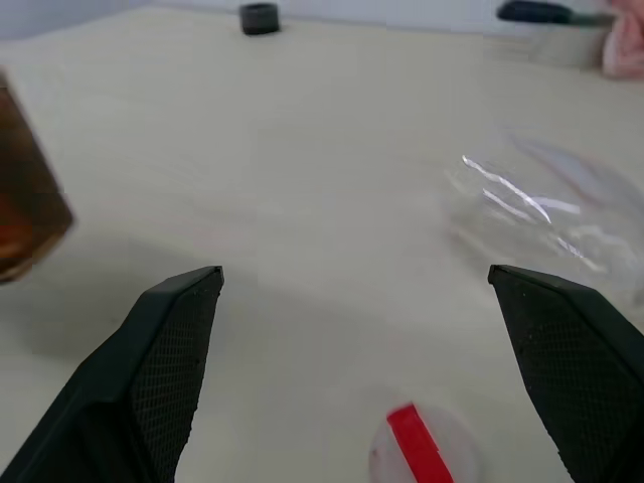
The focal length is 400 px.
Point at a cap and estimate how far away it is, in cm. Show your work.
Location: (424, 447)
Endpoints: (372, 442), (474, 442)
Apparent size = 474 - 372 = 102 px
True size ≈ 3.3 cm
Depth = focal length × true size / apparent size = 400 × 3.3 / 102 = 12.9 cm
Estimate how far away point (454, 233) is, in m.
0.219
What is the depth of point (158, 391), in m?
0.064
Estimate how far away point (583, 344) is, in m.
0.067
